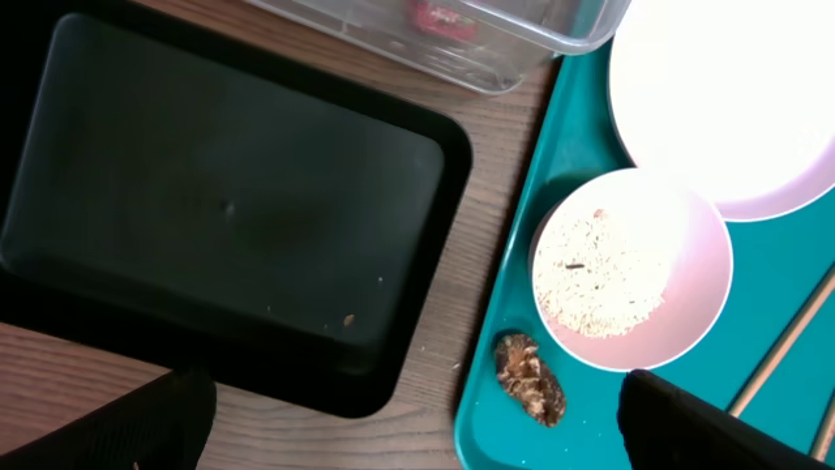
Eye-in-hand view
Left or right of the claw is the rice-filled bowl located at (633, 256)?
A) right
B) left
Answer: A
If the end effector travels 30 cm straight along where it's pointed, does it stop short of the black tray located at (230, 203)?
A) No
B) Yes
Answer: A
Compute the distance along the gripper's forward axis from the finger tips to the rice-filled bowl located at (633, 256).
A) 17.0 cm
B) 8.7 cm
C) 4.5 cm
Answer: A
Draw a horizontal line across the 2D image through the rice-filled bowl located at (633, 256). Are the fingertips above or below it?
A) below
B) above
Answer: A
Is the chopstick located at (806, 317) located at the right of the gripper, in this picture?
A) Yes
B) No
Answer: A
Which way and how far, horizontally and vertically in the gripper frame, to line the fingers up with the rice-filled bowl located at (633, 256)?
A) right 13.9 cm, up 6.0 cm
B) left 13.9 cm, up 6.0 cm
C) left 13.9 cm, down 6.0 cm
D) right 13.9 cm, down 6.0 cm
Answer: D
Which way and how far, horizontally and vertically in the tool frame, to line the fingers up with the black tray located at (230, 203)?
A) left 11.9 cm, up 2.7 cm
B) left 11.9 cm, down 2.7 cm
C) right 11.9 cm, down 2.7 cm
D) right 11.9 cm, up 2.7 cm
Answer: B
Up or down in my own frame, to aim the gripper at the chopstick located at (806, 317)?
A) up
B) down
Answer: B
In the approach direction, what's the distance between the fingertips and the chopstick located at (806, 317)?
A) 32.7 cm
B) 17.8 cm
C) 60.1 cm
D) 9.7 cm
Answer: B
